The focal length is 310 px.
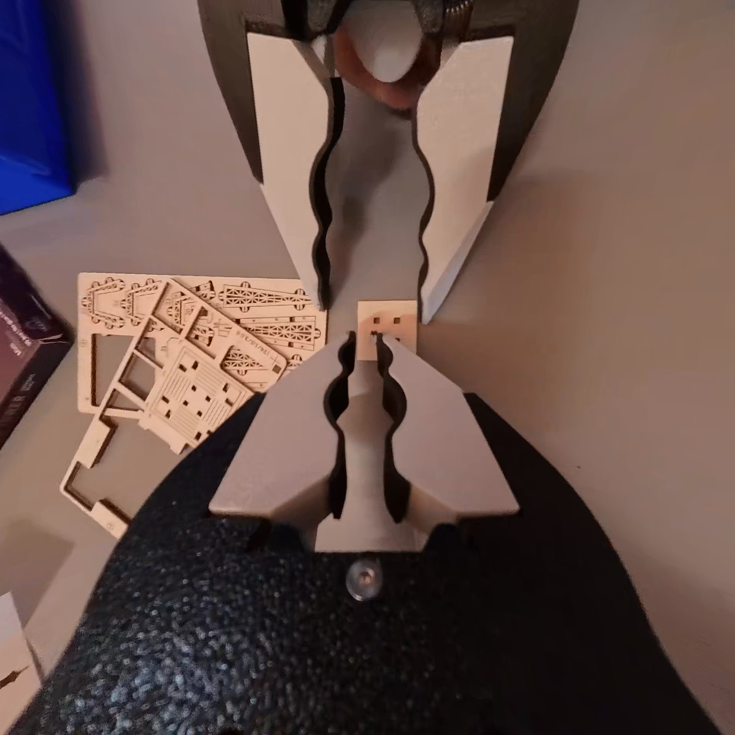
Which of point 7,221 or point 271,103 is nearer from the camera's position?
point 271,103

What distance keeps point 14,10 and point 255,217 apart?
0.161m

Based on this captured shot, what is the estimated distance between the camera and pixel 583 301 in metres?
0.149

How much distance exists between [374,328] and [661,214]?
0.142m

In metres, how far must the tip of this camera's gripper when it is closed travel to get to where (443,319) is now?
0.042

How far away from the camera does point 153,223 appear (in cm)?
18.8

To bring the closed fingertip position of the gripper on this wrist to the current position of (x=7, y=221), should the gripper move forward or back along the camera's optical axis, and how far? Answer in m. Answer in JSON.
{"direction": "forward", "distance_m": 0.054}

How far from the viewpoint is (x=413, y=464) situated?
0.243 ft

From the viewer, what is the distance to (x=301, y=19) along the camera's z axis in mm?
92

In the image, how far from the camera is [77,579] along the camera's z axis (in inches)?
8.44

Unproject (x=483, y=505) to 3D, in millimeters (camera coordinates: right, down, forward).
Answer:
(25, 29, 65)

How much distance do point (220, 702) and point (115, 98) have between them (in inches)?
11.27

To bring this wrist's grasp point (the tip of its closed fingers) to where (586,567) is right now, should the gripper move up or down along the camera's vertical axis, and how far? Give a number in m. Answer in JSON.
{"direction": "down", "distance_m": 0.050}

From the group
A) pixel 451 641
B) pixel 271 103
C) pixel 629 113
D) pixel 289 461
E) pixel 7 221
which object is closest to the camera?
pixel 451 641

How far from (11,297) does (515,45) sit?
28.7cm

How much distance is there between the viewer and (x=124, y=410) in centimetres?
19.6

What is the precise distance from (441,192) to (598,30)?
0.125 m

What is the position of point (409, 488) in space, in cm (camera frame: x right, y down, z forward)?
(0.9, 2.7, 6.9)

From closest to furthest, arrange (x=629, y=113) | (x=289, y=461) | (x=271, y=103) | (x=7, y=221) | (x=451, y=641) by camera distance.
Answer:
(x=451, y=641) → (x=289, y=461) → (x=271, y=103) → (x=629, y=113) → (x=7, y=221)

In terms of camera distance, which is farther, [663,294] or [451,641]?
[663,294]

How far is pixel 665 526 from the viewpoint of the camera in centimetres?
14.9

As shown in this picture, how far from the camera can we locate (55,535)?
8.48 inches

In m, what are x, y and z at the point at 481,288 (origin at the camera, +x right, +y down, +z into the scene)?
(0.058, -0.040, 0.157)

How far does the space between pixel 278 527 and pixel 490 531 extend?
42 mm

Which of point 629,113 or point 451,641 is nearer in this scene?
point 451,641

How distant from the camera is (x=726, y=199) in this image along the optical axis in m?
0.137

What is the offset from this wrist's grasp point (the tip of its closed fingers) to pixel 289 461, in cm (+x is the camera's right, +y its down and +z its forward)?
(-1.9, 3.7, -7.8)
